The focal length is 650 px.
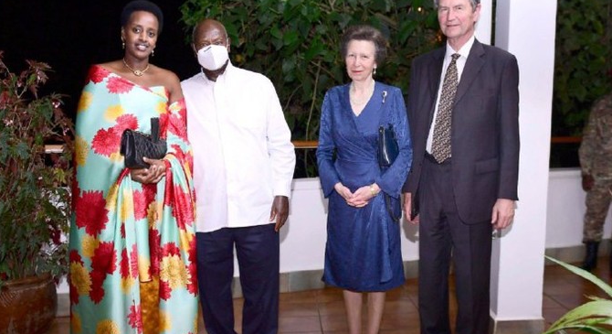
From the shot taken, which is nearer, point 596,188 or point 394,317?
point 394,317

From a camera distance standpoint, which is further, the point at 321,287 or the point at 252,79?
the point at 321,287

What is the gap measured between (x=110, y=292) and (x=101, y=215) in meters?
0.30

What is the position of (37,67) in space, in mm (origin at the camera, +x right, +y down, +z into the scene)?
(-1413, -525, 3379)

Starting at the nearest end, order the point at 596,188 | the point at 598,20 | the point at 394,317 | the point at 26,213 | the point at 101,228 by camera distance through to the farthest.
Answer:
1. the point at 101,228
2. the point at 26,213
3. the point at 394,317
4. the point at 596,188
5. the point at 598,20

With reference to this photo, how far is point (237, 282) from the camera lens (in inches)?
174

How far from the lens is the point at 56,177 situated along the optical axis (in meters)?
3.40

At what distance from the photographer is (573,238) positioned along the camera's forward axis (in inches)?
212

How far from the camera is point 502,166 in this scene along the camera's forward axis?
9.11 feet

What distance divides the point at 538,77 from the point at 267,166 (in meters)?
1.45

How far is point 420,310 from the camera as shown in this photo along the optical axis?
297 cm

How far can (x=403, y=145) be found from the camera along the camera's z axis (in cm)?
287

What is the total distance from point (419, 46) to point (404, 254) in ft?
5.18

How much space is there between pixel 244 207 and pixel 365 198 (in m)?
0.54

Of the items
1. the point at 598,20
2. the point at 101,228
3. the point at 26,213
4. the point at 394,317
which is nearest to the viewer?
the point at 101,228

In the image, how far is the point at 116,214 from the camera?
2519mm

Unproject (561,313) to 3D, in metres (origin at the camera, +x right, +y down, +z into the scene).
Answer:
(1.59, 0.91, 4.03)

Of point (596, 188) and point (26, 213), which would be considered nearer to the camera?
point (26, 213)

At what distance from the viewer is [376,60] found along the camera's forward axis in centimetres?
289

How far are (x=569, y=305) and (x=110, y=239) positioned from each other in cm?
308

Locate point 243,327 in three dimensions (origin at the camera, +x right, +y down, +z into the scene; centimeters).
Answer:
(-30, 76, 305)

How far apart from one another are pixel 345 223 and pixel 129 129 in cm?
106

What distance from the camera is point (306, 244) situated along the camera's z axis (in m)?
4.55
